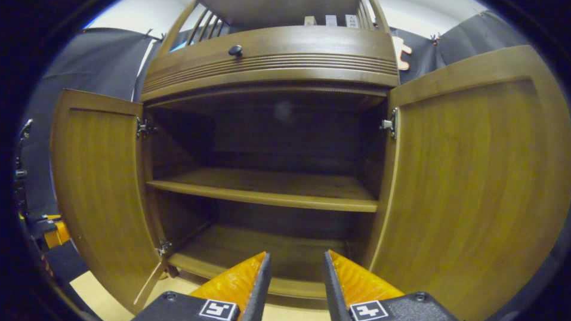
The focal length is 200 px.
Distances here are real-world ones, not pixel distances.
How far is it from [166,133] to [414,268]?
62.6 centimetres

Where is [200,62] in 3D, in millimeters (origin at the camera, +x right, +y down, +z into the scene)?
(-176, -234, 318)

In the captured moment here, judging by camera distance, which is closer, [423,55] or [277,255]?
[277,255]

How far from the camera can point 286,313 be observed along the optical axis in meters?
0.369

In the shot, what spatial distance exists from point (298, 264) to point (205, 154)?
1.734 ft

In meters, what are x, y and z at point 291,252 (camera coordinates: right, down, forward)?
(0.016, 0.341, 0.558)

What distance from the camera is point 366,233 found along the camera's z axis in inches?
13.99

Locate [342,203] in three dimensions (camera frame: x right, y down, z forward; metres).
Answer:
(0.099, 0.083, 0.314)

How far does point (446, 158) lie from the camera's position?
0.478ft

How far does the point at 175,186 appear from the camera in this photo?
1.221 ft

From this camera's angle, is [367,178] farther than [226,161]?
No

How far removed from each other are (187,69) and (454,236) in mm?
521

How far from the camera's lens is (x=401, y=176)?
24.0 cm

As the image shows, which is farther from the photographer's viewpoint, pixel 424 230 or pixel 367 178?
pixel 367 178

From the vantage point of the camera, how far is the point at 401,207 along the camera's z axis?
9.00 inches

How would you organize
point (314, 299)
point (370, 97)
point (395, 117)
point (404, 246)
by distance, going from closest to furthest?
point (404, 246), point (395, 117), point (370, 97), point (314, 299)

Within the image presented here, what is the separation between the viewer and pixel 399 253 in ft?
0.682

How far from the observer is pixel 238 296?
7.5 centimetres

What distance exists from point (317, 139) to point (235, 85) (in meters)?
0.361

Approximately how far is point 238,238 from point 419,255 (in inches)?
23.83

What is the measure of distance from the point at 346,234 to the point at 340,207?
40.3cm

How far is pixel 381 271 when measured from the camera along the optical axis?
0.796 feet

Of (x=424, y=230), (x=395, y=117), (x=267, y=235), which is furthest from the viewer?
(x=267, y=235)
